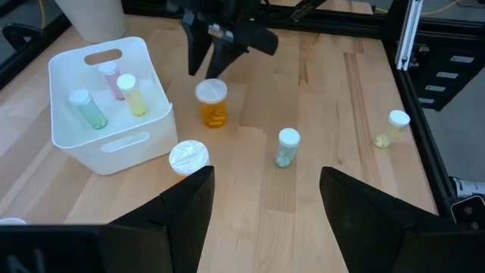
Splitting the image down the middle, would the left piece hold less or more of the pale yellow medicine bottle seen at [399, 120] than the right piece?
less

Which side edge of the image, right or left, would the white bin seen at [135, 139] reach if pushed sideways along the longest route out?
right

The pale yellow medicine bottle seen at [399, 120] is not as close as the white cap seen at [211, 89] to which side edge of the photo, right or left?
left

